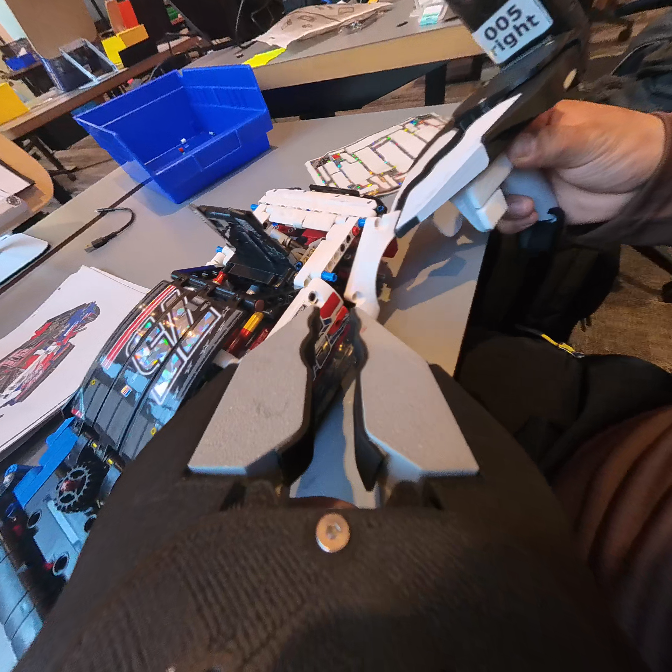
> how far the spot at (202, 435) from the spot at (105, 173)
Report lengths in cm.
398.3
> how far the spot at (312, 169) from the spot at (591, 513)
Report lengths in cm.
44.0
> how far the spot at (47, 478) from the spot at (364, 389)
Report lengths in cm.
17.9
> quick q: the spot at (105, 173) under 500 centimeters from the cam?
yes
